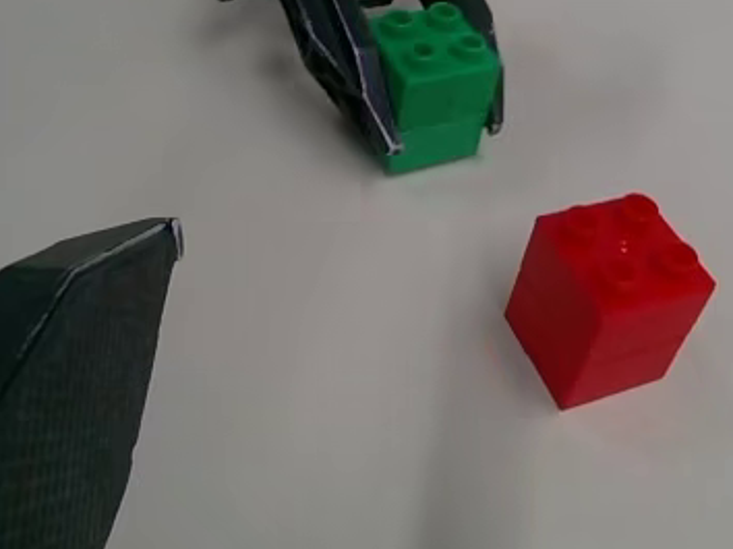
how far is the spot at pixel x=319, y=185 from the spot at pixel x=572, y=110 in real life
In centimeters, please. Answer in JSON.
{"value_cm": 9.6}
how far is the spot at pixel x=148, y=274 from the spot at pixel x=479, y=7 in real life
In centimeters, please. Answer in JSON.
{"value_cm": 19.5}
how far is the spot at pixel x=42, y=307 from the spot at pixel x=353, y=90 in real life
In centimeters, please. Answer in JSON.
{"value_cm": 17.2}
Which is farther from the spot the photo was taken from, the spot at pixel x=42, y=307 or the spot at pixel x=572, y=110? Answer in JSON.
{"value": "spot at pixel x=572, y=110"}
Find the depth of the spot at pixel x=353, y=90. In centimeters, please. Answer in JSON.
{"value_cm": 23.2}
